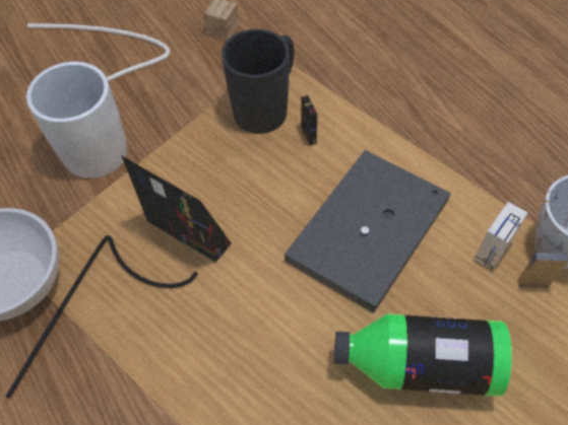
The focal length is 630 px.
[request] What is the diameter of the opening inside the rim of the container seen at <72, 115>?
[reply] approx. 0.074m
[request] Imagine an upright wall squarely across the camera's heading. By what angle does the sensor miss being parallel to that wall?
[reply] approx. 57 deg
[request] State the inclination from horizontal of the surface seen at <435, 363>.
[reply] approx. 35 deg
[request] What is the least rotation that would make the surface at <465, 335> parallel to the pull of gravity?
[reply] approx. 78 deg
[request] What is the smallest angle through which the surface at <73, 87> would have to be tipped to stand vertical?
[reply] approx. 1 deg
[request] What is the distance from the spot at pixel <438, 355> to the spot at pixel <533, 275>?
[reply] approx. 0.153m
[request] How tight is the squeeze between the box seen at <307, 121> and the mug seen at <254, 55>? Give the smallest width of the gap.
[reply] approx. 0.018m
